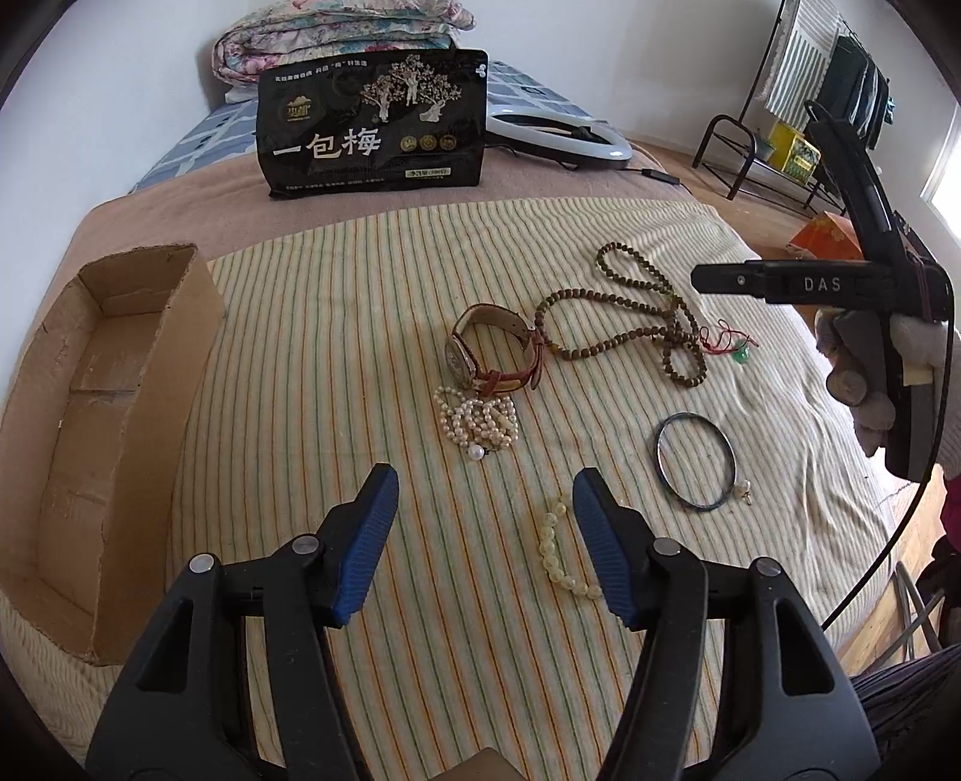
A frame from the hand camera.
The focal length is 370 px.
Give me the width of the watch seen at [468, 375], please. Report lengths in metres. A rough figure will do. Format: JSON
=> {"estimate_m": 0.06}
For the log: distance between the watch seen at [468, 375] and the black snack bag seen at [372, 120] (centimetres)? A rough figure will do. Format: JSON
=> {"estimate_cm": 29}
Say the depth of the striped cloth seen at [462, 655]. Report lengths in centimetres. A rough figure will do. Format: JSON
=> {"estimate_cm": 14}
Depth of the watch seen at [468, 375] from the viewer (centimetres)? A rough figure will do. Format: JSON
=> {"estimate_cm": 20}
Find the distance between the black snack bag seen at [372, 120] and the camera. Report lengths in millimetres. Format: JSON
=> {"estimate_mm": 290}
